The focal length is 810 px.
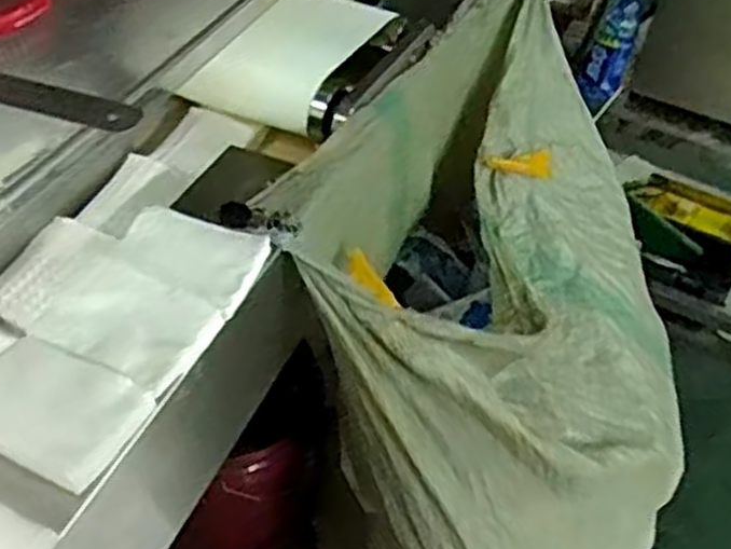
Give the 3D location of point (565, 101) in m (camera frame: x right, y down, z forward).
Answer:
(0.281, -0.242, 1.141)

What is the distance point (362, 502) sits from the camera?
38.91 inches

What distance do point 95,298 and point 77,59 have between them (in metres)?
0.391

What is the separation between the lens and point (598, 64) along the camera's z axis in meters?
1.573

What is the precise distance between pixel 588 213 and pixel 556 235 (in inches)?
3.59

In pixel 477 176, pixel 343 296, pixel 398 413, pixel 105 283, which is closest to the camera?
pixel 105 283

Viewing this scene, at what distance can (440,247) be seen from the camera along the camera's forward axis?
1170 millimetres

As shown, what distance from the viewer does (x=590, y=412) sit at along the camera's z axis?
38.07 inches

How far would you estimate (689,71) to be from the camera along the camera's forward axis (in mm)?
1657

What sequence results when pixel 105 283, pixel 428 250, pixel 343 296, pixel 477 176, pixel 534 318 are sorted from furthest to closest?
1. pixel 428 250
2. pixel 477 176
3. pixel 534 318
4. pixel 343 296
5. pixel 105 283

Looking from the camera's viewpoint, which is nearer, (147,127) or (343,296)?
(343,296)

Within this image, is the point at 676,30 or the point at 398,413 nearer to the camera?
the point at 398,413

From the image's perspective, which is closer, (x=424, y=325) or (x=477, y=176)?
(x=424, y=325)

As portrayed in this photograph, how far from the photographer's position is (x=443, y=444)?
810 mm

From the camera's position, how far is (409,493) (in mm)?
851

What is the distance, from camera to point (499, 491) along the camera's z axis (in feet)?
2.895

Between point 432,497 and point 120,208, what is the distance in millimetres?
432

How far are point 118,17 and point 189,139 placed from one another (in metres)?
0.161

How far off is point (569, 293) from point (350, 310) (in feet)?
1.589

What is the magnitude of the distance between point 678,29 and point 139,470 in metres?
1.307

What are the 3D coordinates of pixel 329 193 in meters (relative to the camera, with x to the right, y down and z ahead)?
(-0.031, -0.068, 0.681)

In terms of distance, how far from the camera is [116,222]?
0.664 meters

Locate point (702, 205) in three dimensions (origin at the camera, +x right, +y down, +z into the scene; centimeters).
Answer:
(83.5, -17.1, 200.8)
